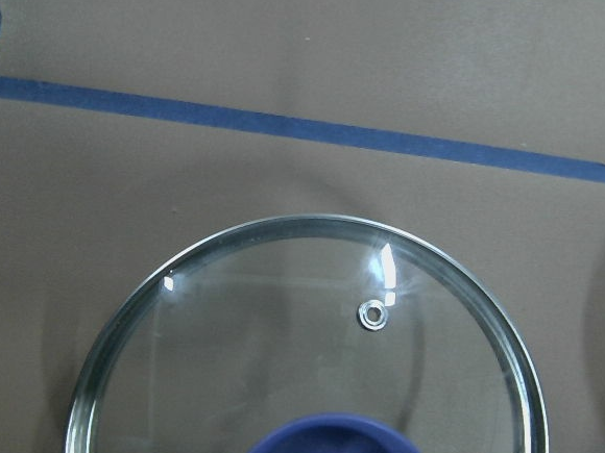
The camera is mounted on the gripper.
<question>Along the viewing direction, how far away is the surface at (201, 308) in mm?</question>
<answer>Around 219 millimeters.</answer>
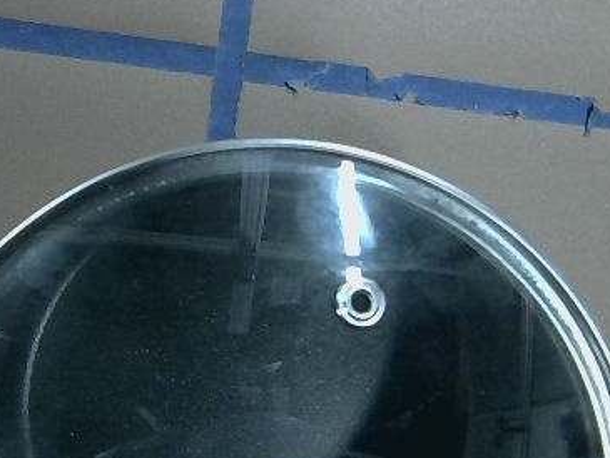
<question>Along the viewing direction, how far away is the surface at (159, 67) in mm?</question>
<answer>Around 255 millimeters.</answer>
